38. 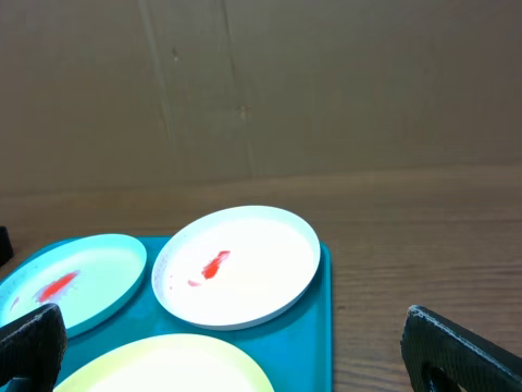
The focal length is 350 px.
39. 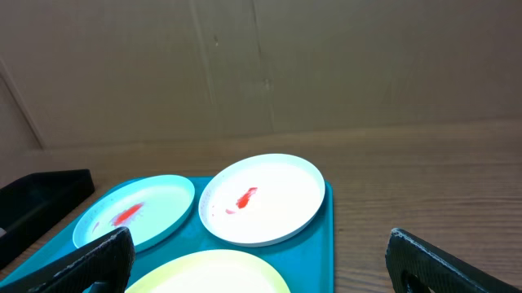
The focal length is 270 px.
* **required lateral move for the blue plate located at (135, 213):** left
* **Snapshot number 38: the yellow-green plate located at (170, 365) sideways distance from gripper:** left: 2.1 in
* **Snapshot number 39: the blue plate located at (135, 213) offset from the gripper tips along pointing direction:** 11.1 in
